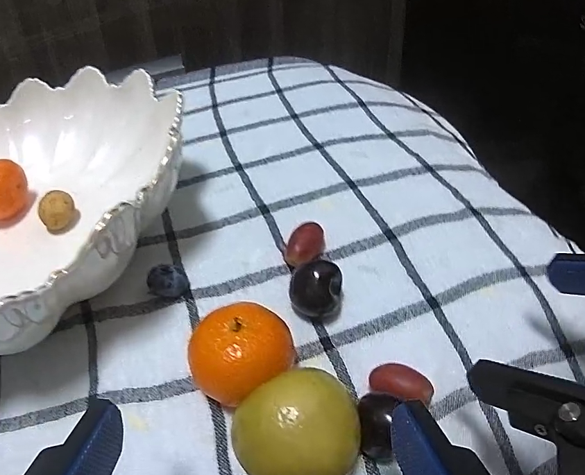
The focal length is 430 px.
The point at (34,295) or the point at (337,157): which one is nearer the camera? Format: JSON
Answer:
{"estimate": "point at (34,295)"}
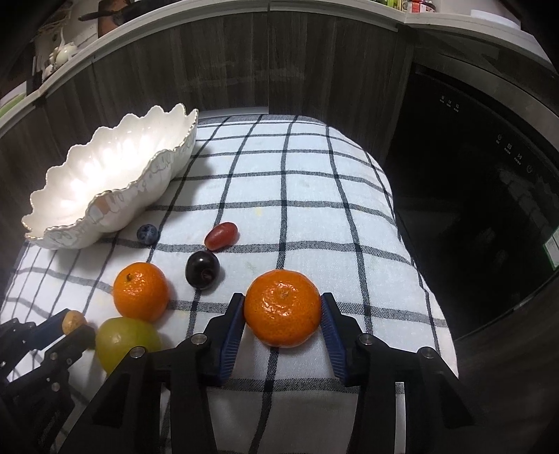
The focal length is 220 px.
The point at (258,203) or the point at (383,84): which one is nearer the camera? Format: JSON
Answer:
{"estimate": "point at (258,203)"}
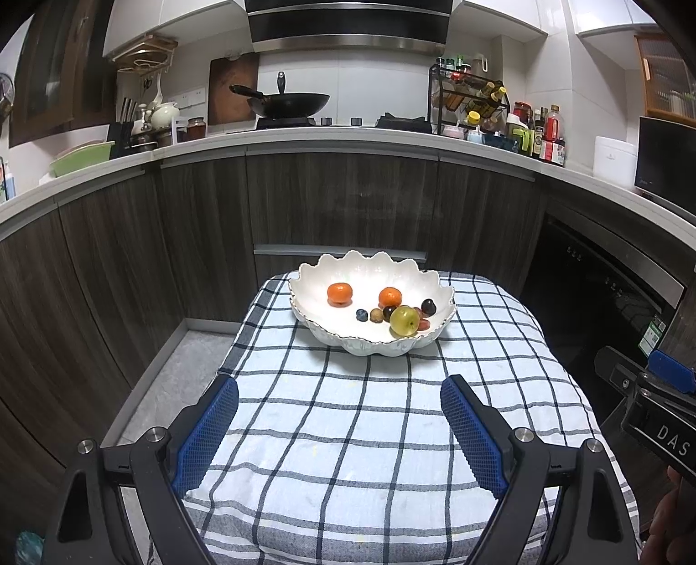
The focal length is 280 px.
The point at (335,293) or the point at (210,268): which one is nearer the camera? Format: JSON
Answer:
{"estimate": "point at (335,293)"}
